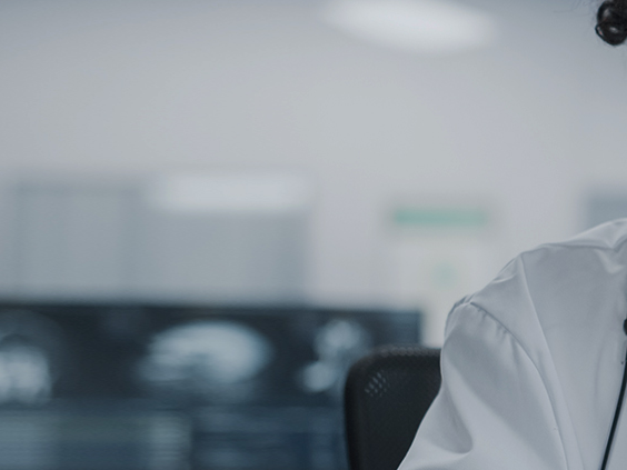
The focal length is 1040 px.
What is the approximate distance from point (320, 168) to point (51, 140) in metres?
0.71

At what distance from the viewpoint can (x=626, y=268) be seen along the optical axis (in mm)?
926

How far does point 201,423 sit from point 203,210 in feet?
1.84

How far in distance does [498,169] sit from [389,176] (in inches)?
11.8

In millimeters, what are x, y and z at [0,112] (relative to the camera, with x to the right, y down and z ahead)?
(-822, -323, 2807)

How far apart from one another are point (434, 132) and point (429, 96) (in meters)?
0.10

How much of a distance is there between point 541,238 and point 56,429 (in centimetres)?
137

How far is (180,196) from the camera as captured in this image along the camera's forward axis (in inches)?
110

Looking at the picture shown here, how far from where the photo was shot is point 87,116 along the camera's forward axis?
110 inches

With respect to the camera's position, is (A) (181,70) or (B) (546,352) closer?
(B) (546,352)

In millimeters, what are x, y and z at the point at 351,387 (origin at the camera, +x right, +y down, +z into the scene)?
(38, 144, 985)

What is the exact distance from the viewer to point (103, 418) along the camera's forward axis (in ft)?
8.82

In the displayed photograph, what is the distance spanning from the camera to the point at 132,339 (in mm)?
2682

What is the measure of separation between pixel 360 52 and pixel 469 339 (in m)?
2.04

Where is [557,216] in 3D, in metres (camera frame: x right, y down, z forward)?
(0.67, -0.05, 2.84)

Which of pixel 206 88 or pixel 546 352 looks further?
pixel 206 88

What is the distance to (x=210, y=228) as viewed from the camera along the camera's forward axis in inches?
111

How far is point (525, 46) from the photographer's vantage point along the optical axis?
2850 mm

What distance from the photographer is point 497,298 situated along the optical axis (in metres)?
0.87

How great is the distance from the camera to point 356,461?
3.21 feet
